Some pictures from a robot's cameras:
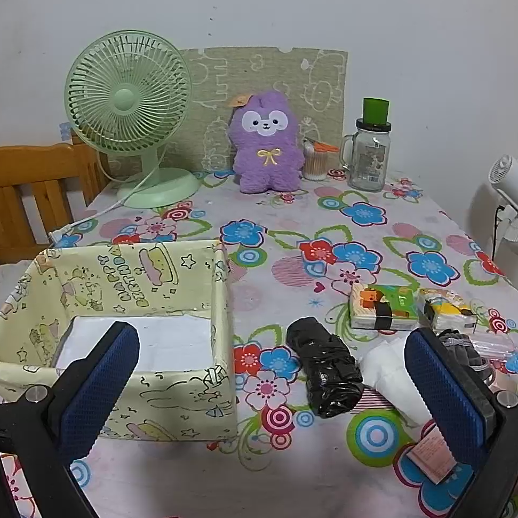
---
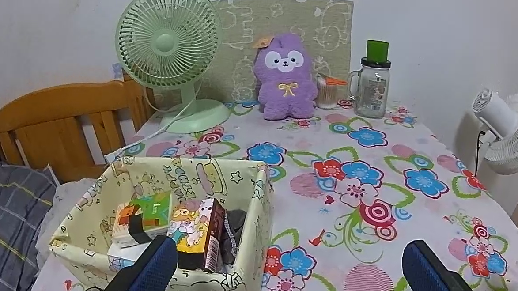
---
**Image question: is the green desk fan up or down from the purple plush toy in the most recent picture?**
Up.

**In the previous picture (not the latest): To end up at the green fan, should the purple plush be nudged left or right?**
Left.

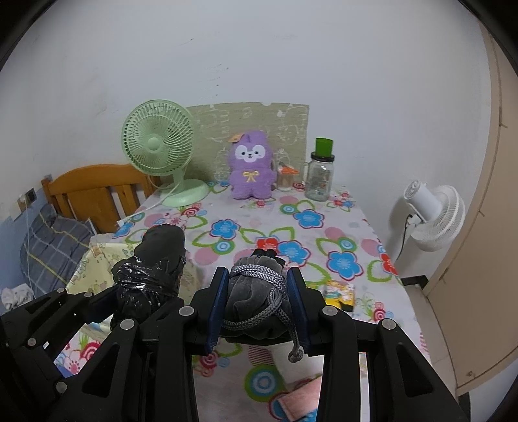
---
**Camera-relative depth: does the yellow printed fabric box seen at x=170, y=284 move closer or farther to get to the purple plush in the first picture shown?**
Farther.

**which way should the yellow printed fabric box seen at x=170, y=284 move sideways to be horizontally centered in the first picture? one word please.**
Right.

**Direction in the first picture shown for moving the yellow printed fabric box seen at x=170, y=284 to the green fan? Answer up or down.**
Up.

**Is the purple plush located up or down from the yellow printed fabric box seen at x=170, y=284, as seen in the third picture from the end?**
Up.

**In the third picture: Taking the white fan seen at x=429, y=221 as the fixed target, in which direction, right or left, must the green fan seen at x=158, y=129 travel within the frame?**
Right.

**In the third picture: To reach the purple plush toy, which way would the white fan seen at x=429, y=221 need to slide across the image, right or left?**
Left.

